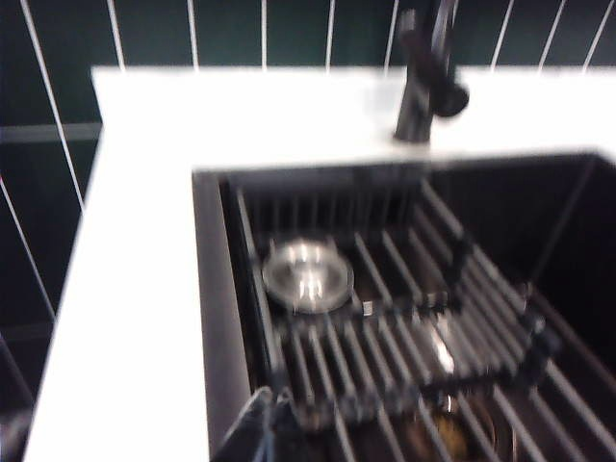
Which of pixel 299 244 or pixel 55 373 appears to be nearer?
pixel 55 373

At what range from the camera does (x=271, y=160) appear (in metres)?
0.466

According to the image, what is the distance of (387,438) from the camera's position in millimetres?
309

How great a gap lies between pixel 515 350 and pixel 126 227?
0.317 meters

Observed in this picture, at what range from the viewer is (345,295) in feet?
1.285

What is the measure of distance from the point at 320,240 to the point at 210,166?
0.137m

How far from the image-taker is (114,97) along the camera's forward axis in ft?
1.577

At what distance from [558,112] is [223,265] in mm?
576

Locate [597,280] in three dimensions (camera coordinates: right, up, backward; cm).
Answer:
(34.5, -5.9, -53.9)

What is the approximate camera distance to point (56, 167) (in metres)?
0.519

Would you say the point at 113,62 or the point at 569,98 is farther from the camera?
the point at 569,98

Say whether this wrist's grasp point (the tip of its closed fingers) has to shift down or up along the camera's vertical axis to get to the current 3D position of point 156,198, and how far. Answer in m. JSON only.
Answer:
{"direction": "up", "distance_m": 0.067}

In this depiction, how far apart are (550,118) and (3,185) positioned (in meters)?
0.724

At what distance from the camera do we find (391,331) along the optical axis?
1.253 ft

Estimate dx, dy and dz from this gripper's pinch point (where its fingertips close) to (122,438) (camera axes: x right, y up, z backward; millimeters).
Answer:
(-85, -63, -120)

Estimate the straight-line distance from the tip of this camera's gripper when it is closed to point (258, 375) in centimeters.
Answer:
19.0

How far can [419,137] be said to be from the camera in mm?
514

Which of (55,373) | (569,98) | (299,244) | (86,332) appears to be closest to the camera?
(55,373)

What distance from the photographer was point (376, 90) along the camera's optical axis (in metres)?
0.551

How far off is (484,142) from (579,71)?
0.218m

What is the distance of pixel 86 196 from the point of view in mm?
547

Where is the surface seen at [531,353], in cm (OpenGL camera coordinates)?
(15.5, -8.8, -31.7)

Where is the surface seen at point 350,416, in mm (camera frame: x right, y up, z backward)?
(25, -131, -313)

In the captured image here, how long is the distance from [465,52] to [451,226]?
291 millimetres

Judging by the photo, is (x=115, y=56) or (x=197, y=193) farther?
(x=115, y=56)

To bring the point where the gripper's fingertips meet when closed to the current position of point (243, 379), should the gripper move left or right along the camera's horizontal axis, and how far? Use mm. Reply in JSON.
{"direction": "left", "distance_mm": 32}

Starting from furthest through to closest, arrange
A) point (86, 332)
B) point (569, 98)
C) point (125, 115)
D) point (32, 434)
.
point (569, 98)
point (125, 115)
point (86, 332)
point (32, 434)
